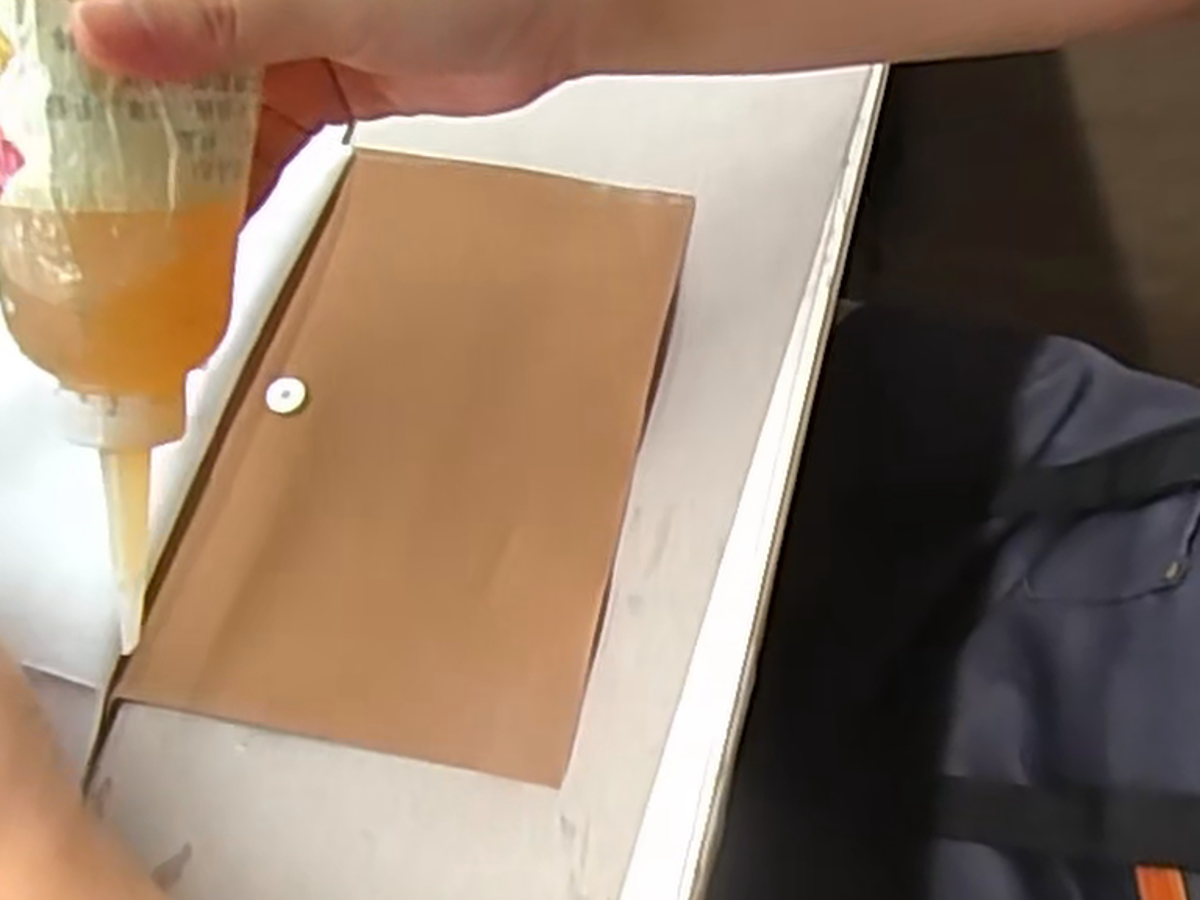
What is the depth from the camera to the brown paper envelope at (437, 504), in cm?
36.2
